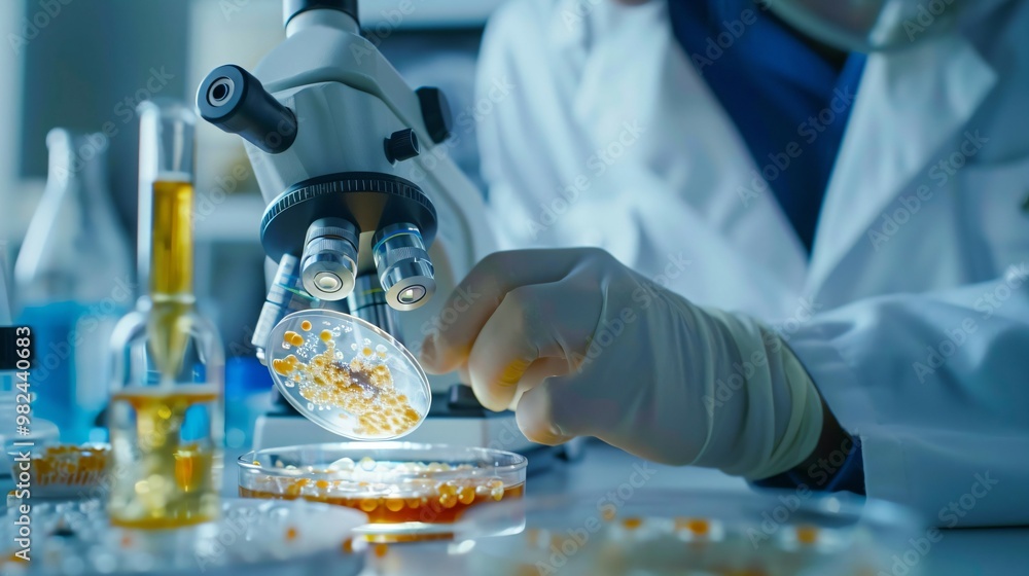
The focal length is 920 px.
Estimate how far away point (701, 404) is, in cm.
37.8
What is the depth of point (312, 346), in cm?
31.4
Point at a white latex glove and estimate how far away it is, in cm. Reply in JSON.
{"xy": [626, 363], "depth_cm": 36.4}
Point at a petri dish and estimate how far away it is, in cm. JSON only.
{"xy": [389, 481], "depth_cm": 30.8}
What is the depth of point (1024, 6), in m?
0.527
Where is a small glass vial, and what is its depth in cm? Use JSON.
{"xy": [167, 351], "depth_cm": 24.2}
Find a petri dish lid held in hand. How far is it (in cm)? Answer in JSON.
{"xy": [348, 375], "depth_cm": 31.8}
